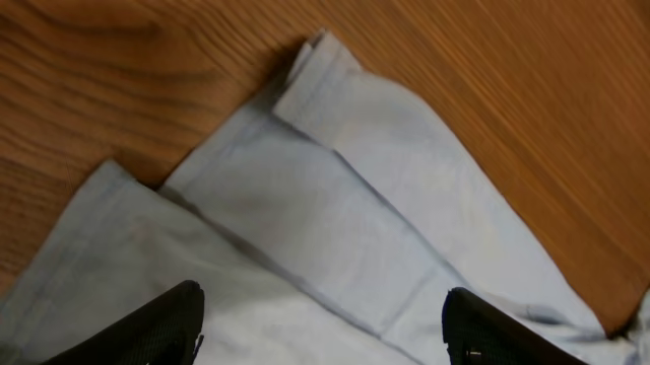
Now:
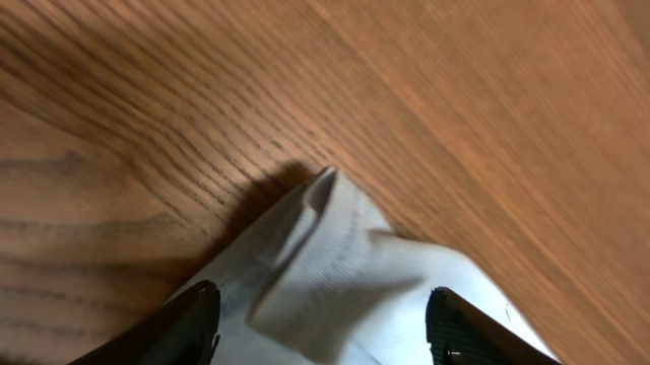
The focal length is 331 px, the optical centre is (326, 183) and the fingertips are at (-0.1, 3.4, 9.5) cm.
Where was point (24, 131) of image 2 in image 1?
[123, 7]
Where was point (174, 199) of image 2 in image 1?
[219, 58]
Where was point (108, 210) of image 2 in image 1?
[179, 64]
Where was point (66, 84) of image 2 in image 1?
out of view
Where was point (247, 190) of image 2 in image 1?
[268, 55]
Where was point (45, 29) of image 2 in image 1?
out of view
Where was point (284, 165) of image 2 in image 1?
[293, 39]
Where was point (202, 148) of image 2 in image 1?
[235, 24]
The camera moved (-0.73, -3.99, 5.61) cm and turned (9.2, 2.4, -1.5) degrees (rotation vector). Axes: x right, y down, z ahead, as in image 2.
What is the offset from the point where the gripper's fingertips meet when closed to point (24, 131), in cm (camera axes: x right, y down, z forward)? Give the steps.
Match in image 1: (123, 7)
Lens distortion: small
Corrected for the turn = (123, 7) rotated by (-9.2, -2.4, 1.5) degrees = (122, 62)
Parallax in x = 122 - 24 = 98 px
Pixels from centre = 122 - 326 = -204 px
Depth = (focal length * move right - pixels from centre * move ahead) / parallax = (331 * (-0.73) - (-204) * 5.61) / 98 = (-241.63 - (-1144.44)) / 98 = 902.81 / 98 = 9.2 cm
Right of the camera = (x - centre x) * depth / focal length = (24 - 326) * 9.2 / 331 = -8.4 cm
Down from the camera = (y - centre y) * depth / focal length = (131 - 183) * 9.2 / 331 = -1.4 cm
From the fingertips = (right, down, depth) - fingertips = (-8.4, -1.4, 9.2) - (-0.1, 3.4, 9.5) = (-8.3, -4.8, -0.3) cm
Between the fingers? no
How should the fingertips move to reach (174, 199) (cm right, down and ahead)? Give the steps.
Match in image 1: (219, 58)
Lens distortion: small
Corrected for the turn = (219, 58) rotated by (-9.2, -2.4, 1.5) degrees = (211, 112)
Parallax in y = 112 - 199 = -87 px
Pixels from centre = 112 - 183 = -71 px
Depth = (focal length * move down - pixels from centre * move ahead) / parallax = (331 * (-3.99) - (-71) * 5.61) / (-87) = (-1320.69 - (-398.31)) / (-87) = -922.38 / (-87) = 10.6 cm
Right of the camera = (x - centre x) * depth / focal length = (174 - 326) * 10.6 / 331 = -4.9 cm
Down from the camera = (y - centre y) * depth / focal length = (199 - 183) * 10.6 / 331 = 0.5 cm
From the fingertips = (right, down, depth) - fingertips = (-4.9, 0.5, 10.6) - (-0.1, 3.4, 9.5) = (-4.8, -2.9, 1.1) cm
Between the fingers? no
